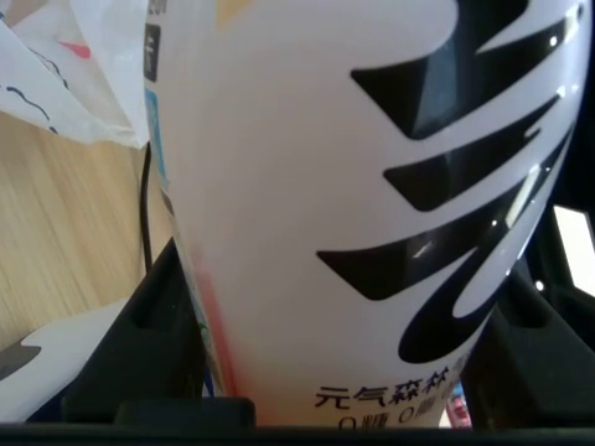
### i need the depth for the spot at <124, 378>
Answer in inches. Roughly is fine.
3 in

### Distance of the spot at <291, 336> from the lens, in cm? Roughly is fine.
7 cm

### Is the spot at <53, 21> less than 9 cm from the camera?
Nope

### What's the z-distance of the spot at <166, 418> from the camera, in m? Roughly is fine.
0.06 m

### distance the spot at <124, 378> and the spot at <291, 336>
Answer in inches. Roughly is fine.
1 in

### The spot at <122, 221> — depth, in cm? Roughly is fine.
28 cm

